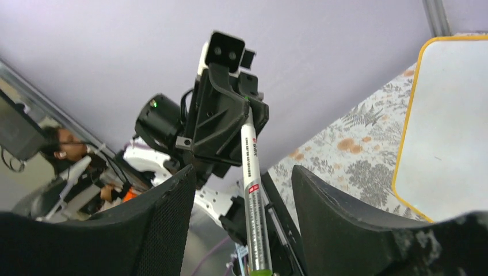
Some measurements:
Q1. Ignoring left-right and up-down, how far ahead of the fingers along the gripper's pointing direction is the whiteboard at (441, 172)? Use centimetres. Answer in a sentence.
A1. That'd be 11.8 cm.

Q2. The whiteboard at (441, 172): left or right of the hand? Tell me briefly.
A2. Right for the whiteboard at (441, 172).

